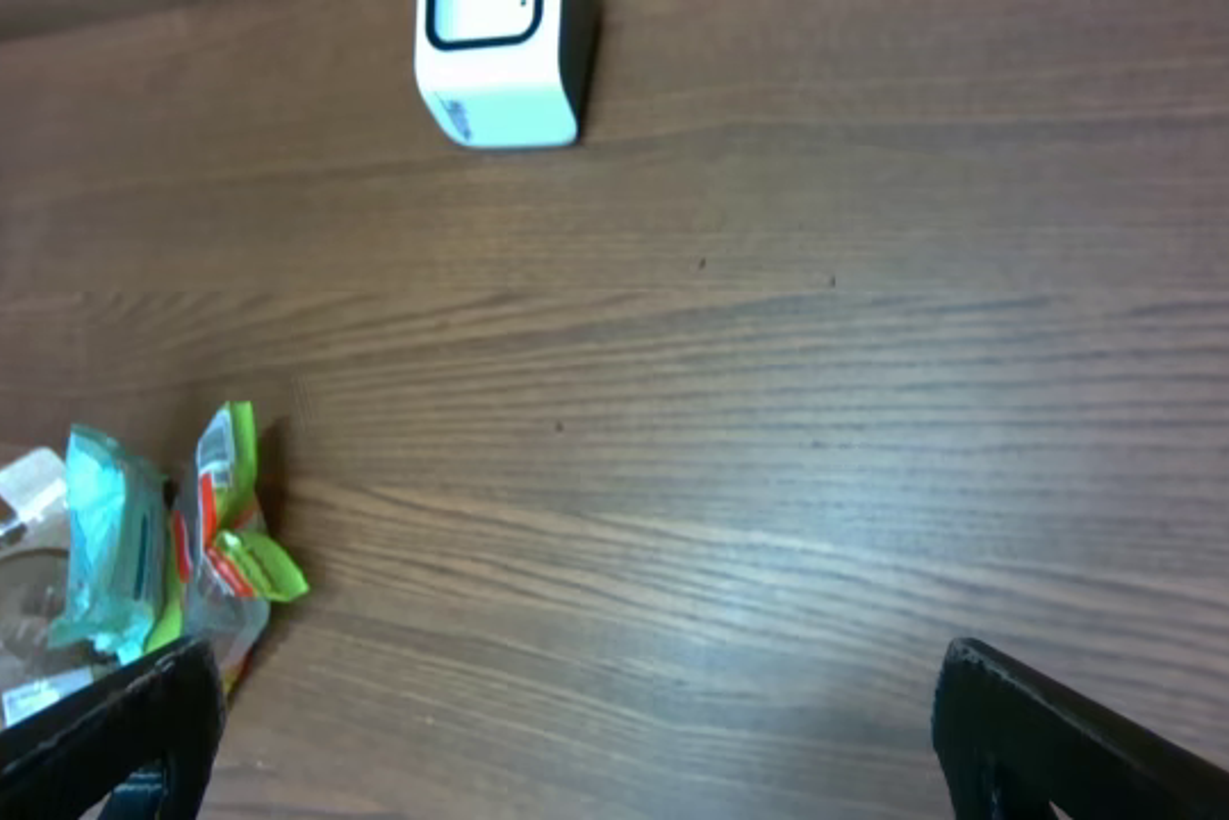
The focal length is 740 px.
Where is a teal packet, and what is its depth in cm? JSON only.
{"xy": [112, 479], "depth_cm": 41.3}
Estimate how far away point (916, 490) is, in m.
0.333
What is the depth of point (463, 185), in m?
0.464
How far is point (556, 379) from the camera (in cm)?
40.9
